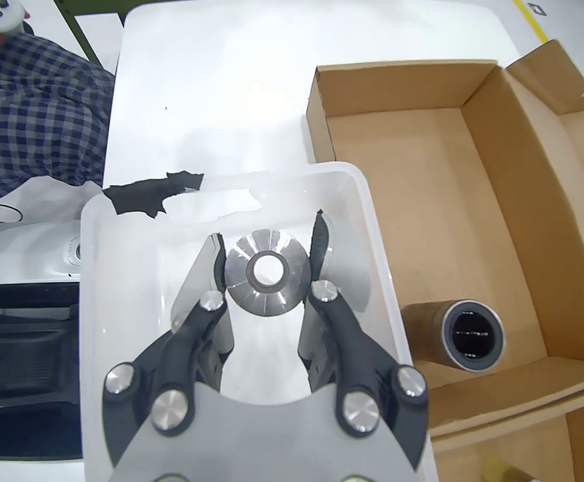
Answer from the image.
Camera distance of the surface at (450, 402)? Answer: 8.0 inches.
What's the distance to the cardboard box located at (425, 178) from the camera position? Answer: 11.5 inches.
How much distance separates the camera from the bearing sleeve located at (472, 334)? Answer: 7.8 inches.
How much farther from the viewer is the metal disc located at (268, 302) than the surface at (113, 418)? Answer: 1.9 inches.
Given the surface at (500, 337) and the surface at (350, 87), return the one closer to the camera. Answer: The surface at (500, 337).
